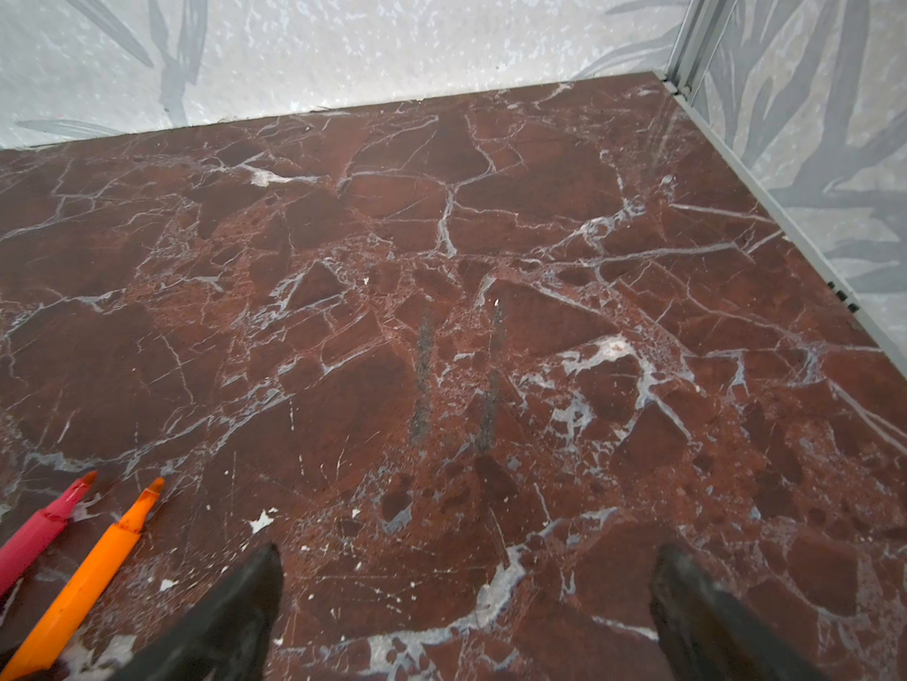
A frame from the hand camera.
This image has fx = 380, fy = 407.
**Relative to the gripper, where exactly is the orange pen located at (35, 656): left/right, above/below, ahead/behind? No need to be exact. Answer in a sentence.**
For the tool tip to get to the orange pen located at (35, 656), move it 20 cm left, 12 cm down and 4 cm forward.

**Give the straight-line distance between the red-pink pen located at (47, 518) and the tool tip. No need to be exact. Answer in a sentence.**
The Euclidean distance from the gripper fingertips to the red-pink pen located at (47, 518) is 25 cm.

